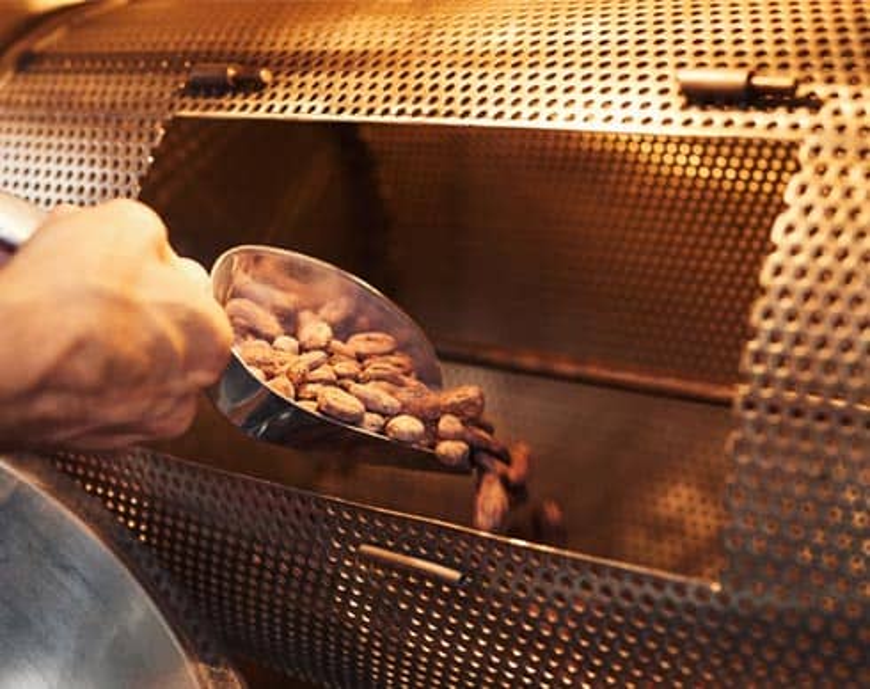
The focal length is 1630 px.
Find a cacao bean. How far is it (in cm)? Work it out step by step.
Pixel: (490, 503)
Edges: (490, 531), (492, 475)
Span in pixels = √((492 − 490)² + (531 − 475)²) = 56 px
Actual span ≈ 2.4 cm
Distance from the camera = focal length × actual span / span in pixels = 1630 × 2.4 / 56 = 69.9 cm
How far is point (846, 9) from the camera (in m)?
0.603
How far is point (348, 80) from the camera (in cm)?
66.0
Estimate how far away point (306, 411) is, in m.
0.637
